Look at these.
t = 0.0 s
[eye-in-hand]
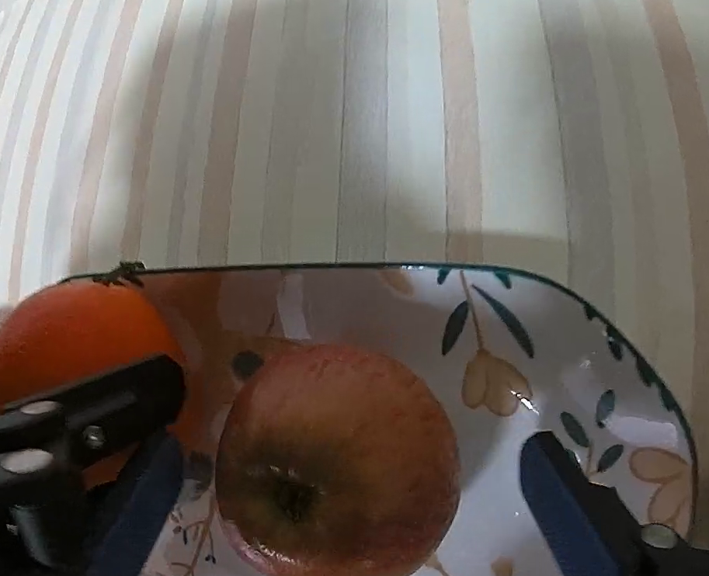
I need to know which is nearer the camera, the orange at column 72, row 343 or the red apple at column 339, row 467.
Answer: red apple
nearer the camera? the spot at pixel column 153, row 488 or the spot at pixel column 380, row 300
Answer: spot at pixel column 153, row 488
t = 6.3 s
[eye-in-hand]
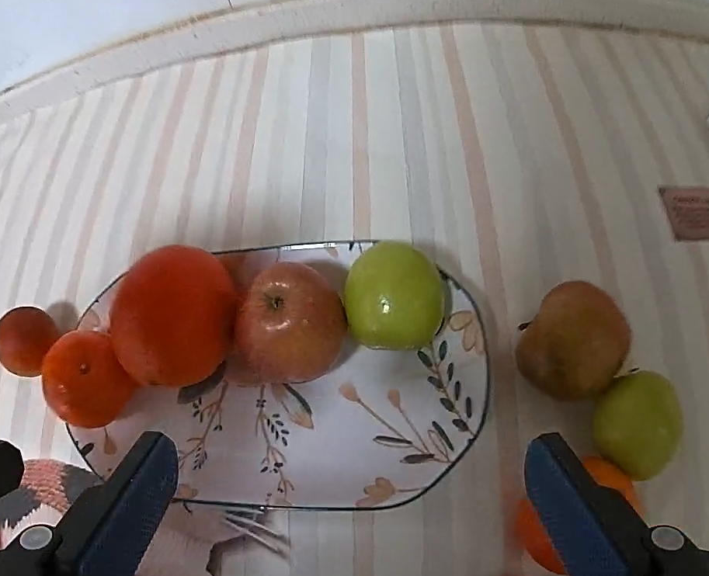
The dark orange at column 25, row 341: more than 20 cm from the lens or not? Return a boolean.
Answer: True
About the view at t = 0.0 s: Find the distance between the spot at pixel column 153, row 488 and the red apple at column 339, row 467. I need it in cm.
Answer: 4.1
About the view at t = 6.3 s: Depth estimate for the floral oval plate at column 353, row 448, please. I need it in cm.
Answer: 26.2
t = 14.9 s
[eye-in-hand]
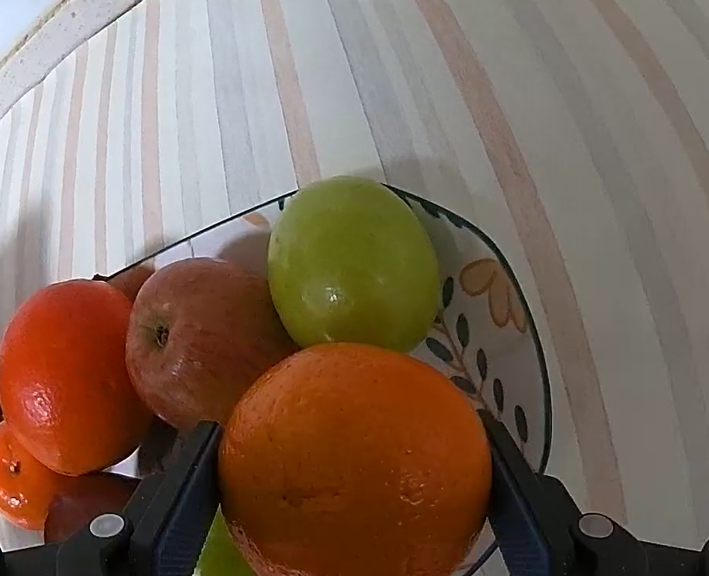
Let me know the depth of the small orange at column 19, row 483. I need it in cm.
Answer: 17.2
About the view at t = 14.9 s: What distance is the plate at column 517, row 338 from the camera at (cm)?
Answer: 14.4
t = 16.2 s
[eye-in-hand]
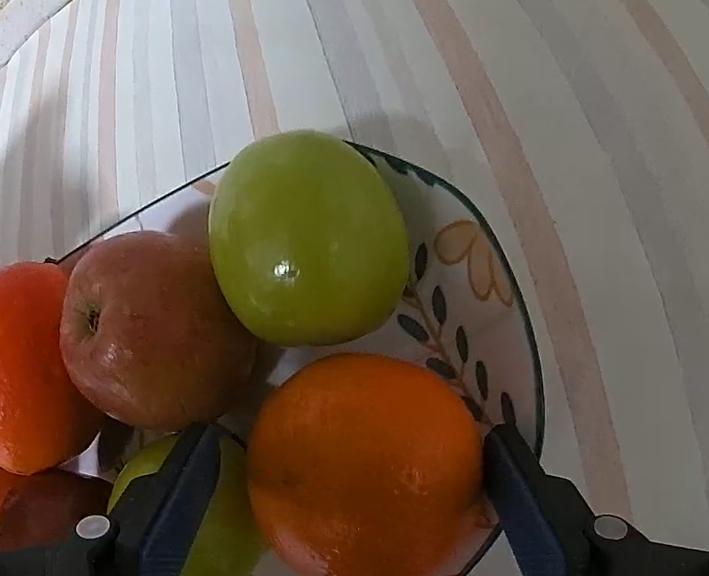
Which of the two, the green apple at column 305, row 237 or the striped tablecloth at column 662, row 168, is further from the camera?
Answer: striped tablecloth
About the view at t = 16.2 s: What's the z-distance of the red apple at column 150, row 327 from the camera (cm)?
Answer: 11.8
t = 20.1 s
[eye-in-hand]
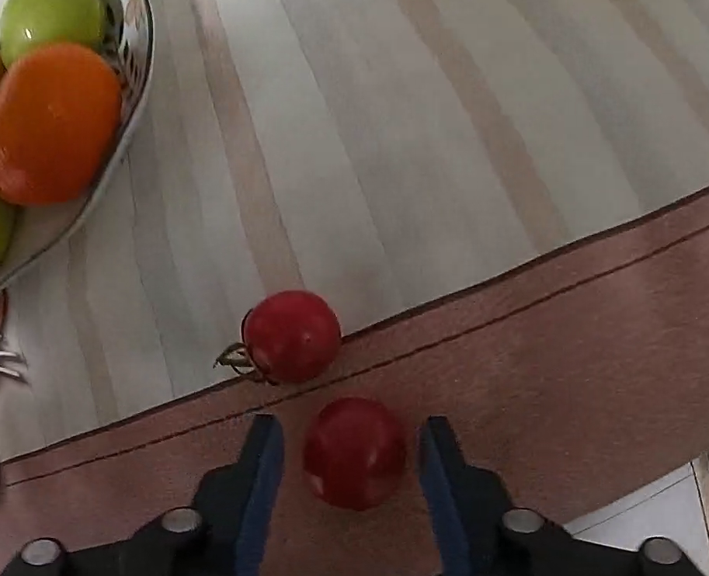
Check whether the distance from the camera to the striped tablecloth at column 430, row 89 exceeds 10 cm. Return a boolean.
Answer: True
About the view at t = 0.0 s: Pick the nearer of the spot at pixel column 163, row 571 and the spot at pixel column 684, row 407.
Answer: spot at pixel column 684, row 407
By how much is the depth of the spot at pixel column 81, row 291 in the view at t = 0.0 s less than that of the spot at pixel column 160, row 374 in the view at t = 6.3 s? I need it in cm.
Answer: 11.6
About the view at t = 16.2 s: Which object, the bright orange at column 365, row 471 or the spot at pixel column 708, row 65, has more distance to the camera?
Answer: spot at pixel column 708, row 65
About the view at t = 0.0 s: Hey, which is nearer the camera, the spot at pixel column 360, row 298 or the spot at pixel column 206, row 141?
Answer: spot at pixel column 360, row 298
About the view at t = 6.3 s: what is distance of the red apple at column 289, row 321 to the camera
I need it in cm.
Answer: 23.6
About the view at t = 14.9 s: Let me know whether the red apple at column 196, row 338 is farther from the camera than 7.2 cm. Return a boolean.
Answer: True
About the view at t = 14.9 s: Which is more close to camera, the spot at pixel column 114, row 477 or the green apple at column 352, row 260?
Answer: green apple at column 352, row 260
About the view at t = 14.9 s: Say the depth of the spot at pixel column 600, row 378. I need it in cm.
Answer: 15.5
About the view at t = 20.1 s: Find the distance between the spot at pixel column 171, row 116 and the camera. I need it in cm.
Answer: 17.8
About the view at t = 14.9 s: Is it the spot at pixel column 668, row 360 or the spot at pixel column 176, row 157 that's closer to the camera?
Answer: spot at pixel column 668, row 360
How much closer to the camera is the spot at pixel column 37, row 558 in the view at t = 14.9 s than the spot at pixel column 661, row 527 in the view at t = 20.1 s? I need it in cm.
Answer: 65.3
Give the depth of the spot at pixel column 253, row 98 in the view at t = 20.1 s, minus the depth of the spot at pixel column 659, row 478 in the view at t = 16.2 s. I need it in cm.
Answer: 4.7
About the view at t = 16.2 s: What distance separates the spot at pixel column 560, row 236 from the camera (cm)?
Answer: 14.6
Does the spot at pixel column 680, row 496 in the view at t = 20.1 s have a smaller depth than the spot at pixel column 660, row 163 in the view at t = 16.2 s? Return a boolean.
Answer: False
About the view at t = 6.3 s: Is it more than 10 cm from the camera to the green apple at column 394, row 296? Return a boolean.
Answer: True
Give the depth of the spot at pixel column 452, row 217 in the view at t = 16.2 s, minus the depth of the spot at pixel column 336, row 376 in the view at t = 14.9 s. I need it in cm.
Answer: 4.0
